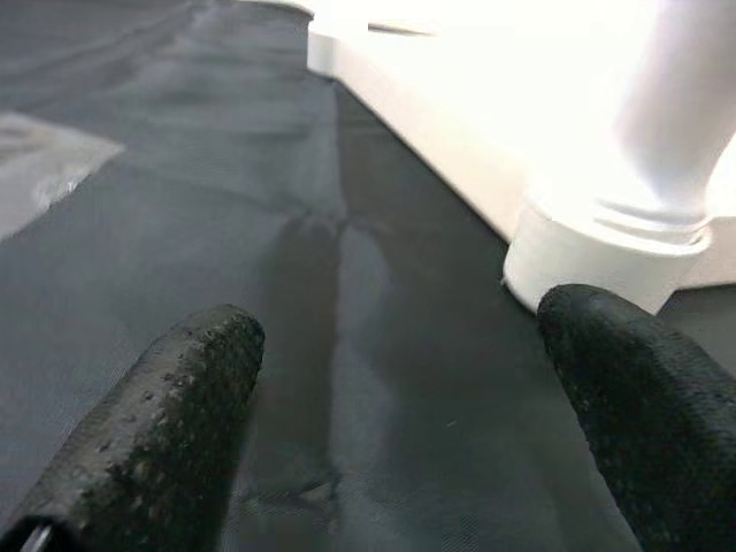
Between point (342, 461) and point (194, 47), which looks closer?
point (342, 461)

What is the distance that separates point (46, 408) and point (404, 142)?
207 millimetres

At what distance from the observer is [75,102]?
0.255 m

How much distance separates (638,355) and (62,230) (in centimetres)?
17.6

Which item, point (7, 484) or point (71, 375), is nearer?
point (7, 484)

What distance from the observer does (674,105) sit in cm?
10.7

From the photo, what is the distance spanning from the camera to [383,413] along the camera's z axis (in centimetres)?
12.4

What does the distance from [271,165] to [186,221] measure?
0.068 meters

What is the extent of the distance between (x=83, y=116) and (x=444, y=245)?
7.83 inches

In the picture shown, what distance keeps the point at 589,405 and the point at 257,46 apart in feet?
1.496

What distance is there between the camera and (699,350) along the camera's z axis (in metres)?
0.070

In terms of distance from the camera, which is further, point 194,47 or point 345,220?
point 194,47

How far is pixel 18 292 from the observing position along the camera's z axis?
0.438 ft

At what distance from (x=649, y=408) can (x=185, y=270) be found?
5.38 inches

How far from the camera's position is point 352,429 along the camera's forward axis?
118mm

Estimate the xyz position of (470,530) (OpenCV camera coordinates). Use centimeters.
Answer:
(2.2, 5.7, 10.2)

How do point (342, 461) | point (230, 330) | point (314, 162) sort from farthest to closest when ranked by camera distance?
point (314, 162)
point (342, 461)
point (230, 330)

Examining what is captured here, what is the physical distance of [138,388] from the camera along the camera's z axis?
0.207 feet

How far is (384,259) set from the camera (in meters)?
0.185

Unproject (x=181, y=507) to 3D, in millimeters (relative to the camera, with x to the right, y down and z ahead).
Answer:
(-26, 32, 63)

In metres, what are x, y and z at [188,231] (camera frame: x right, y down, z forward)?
(-0.069, -0.016, 0.173)

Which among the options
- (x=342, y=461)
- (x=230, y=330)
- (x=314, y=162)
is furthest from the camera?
(x=314, y=162)

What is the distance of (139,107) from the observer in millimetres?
265
